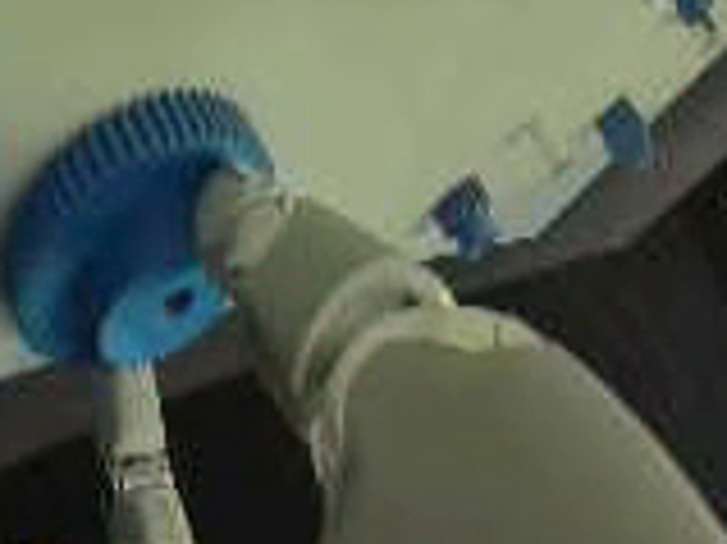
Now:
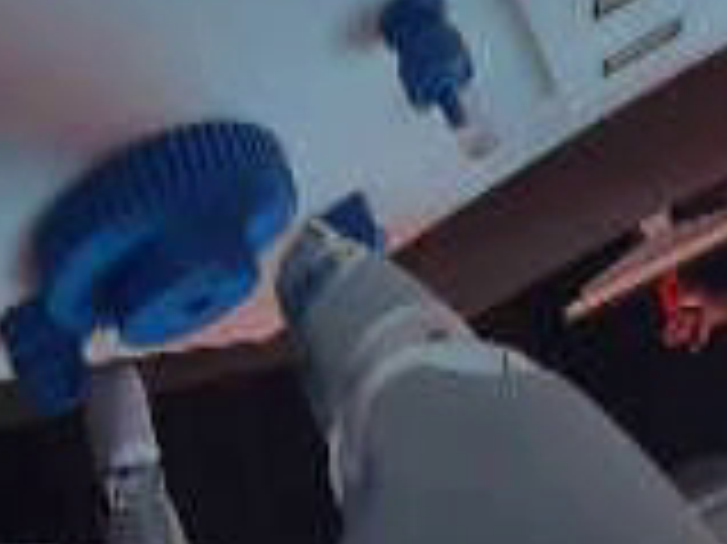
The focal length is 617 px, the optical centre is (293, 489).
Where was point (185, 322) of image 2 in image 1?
moved
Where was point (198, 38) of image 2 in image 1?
[592, 5]
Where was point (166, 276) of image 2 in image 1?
moved
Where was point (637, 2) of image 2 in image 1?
out of view
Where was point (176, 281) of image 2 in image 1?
moved
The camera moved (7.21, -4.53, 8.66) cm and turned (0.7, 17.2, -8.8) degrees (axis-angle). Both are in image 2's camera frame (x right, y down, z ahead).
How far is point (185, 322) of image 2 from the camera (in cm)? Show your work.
Match in image 1: it moved, so can't triangulate
Depth by eye ≈ 14.3 cm
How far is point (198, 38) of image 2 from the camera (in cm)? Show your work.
Match in image 1: (592, 5)
Lens distortion: too large to triangulate
Depth by eye ≈ 8.8 cm
